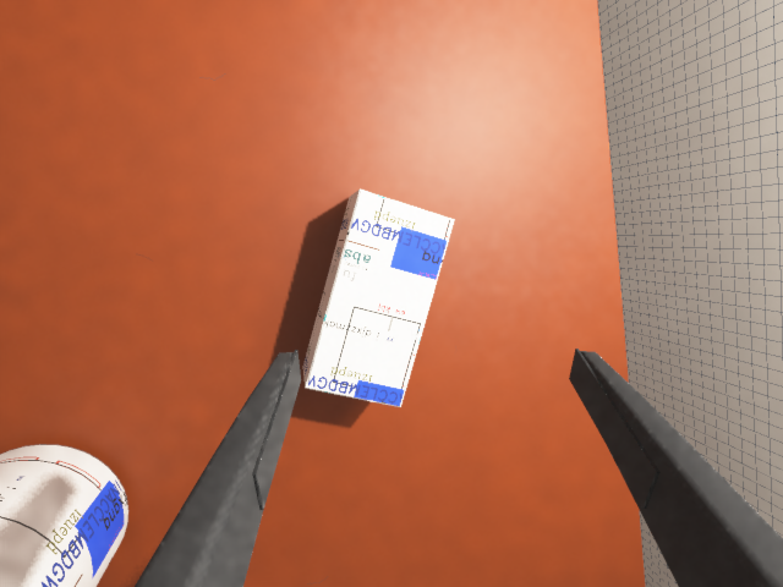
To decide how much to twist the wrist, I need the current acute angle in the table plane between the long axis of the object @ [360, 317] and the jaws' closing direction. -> 74°
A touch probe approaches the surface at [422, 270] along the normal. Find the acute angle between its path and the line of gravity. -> 0°
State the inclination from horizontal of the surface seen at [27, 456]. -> 90°
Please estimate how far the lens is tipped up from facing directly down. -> 14°
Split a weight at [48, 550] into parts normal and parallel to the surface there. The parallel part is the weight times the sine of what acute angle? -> 90°
